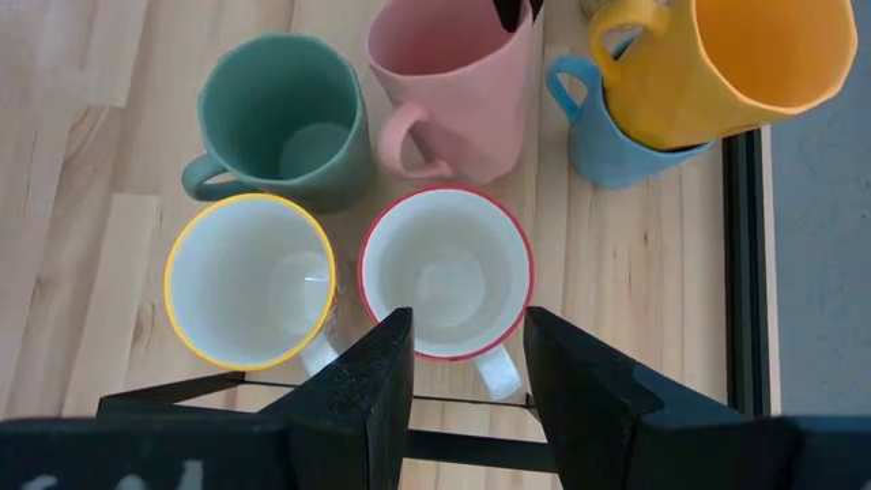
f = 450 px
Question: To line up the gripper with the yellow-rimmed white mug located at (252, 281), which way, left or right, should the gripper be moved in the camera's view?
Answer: left

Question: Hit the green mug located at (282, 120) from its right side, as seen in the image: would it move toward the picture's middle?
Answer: no

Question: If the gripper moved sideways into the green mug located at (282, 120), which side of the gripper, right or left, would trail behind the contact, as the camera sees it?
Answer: right

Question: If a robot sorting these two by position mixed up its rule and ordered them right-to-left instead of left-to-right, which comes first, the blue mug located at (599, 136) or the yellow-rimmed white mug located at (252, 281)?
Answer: the blue mug

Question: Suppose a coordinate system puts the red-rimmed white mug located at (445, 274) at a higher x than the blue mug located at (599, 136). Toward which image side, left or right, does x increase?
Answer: left

